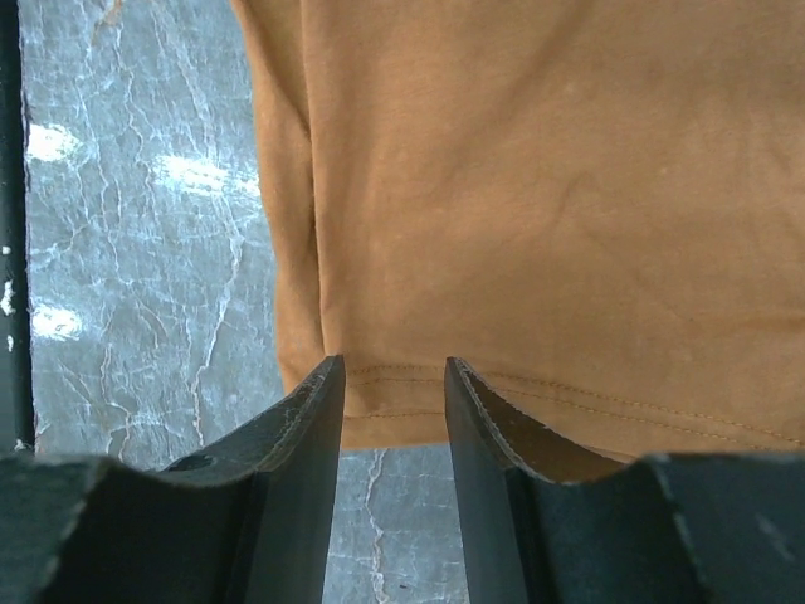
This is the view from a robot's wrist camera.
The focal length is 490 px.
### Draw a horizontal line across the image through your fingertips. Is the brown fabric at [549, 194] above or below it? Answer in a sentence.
The brown fabric at [549, 194] appears above the fingertips in the image.

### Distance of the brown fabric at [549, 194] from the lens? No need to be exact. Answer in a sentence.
The z-distance from the camera to the brown fabric is 15 centimeters.

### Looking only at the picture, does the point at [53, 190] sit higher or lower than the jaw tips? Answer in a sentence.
In the picture, the point at [53, 190] appears higher than the jaw tips.

